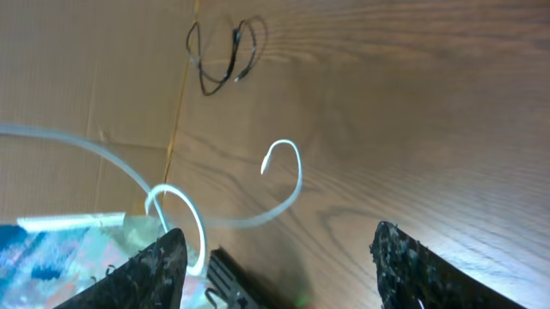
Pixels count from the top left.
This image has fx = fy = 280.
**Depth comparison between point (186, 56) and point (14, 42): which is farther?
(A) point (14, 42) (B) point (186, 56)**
(B) point (186, 56)

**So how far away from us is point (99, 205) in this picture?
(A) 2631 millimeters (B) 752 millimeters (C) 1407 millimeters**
(B) 752 millimeters

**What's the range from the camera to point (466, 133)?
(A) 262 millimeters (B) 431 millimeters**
(A) 262 millimeters

